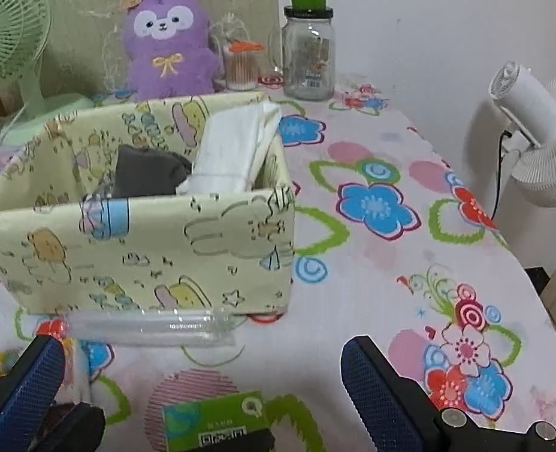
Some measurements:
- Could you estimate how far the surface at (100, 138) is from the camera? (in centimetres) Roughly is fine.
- 29 cm
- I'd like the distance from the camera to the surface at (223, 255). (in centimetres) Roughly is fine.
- 20 cm
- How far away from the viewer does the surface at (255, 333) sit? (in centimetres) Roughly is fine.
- 23 cm
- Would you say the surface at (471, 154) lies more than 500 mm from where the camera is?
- Yes
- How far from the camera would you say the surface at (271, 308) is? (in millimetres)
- 230 mm
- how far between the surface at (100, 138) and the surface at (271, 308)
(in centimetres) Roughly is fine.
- 21 cm
